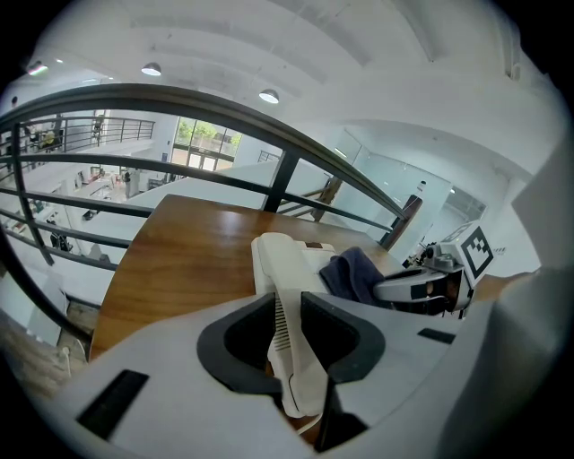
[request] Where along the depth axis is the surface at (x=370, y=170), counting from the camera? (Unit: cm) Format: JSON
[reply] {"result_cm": 457.1}
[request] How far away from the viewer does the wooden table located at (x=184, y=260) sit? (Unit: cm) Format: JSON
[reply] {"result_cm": 19.2}
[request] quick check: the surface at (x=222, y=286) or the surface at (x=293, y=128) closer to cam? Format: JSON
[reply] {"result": "surface at (x=222, y=286)"}
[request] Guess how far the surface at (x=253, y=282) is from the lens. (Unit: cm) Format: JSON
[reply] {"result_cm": 22.2}
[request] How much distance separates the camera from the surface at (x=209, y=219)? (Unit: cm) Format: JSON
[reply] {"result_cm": 30.2}
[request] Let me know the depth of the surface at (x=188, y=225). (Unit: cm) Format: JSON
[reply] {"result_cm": 25.5}
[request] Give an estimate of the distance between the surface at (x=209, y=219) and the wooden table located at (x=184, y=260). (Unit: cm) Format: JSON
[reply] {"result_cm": 13.5}
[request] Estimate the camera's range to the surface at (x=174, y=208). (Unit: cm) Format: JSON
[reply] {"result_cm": 27.3}
